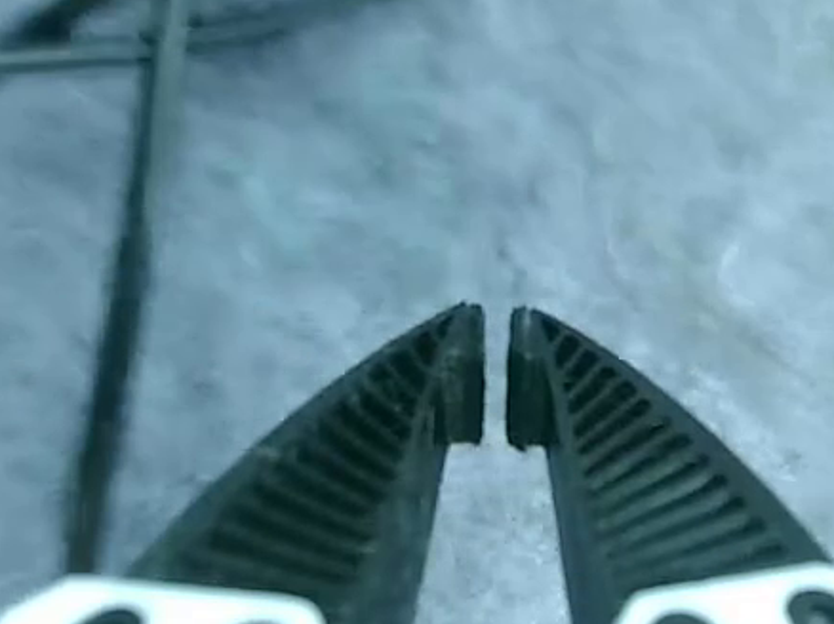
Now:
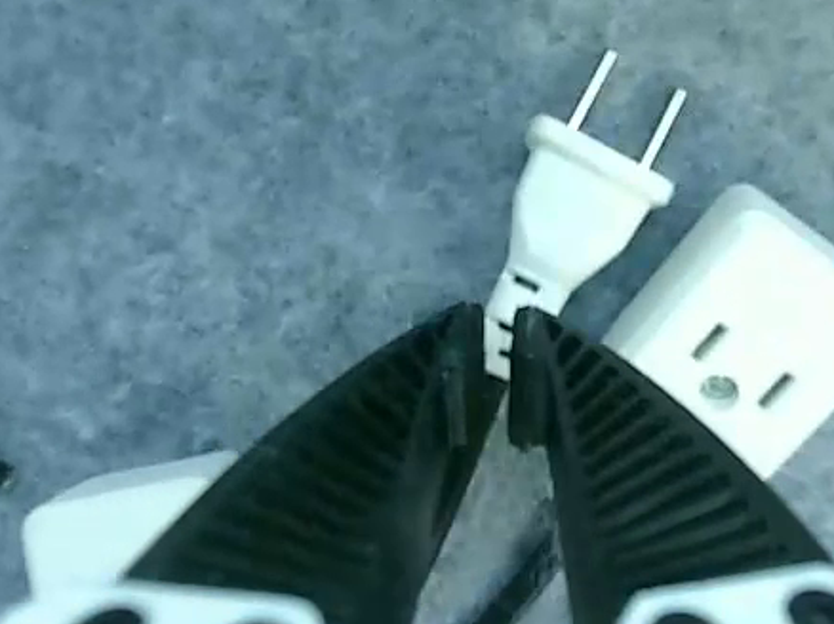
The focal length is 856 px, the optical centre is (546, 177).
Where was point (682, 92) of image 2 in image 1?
out of view
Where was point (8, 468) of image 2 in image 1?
out of view
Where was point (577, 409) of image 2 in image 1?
on the gripper
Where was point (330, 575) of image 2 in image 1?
on the gripper
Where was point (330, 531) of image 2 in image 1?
on the gripper
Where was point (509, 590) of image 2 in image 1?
out of view
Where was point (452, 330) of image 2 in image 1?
on the gripper
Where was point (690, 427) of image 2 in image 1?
on the gripper
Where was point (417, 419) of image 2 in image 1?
on the gripper
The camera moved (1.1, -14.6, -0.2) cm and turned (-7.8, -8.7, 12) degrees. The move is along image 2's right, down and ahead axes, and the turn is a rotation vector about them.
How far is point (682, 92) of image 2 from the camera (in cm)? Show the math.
Match in image 1: out of view, so can't triangulate
Depth: about 14.0 cm
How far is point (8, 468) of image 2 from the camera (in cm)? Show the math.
Match in image 1: out of view, so can't triangulate
Depth: about 14.9 cm
